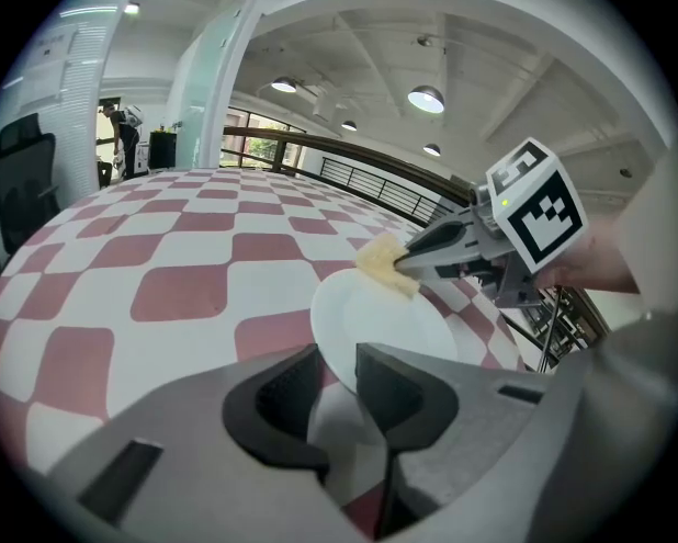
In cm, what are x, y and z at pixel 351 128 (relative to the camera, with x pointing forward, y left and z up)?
(454.9, -44.7, 485.7)

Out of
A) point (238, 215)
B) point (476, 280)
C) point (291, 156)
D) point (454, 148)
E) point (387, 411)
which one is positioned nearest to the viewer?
point (387, 411)

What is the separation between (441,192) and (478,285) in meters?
0.525

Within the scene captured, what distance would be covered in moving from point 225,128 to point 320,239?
1.956 metres

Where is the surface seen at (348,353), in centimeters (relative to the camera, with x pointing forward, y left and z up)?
(12.6, -0.8, -6.6)

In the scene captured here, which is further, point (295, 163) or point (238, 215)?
point (295, 163)

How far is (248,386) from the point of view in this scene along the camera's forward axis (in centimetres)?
5.6

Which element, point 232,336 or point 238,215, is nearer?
point 232,336

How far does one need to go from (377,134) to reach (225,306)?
6.480 meters

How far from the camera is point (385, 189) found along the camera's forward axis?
5.662 metres

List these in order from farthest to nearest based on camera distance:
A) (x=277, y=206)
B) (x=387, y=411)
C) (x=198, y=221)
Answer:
1. (x=277, y=206)
2. (x=198, y=221)
3. (x=387, y=411)

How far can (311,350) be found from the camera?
105 mm

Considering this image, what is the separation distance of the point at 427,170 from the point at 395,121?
5.527 meters

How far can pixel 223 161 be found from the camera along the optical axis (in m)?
3.389

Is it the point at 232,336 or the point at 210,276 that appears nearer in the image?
the point at 232,336

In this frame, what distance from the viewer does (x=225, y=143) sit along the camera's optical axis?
3.267 meters

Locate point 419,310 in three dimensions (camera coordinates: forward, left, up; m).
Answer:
(0.183, -0.095, -0.047)

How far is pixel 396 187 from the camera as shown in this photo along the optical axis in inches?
211.83

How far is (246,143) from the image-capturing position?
151.96 inches

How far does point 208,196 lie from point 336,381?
0.382 m

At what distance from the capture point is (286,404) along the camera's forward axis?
0.245 ft

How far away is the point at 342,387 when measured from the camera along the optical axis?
101 mm

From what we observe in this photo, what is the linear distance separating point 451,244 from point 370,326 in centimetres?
12.0
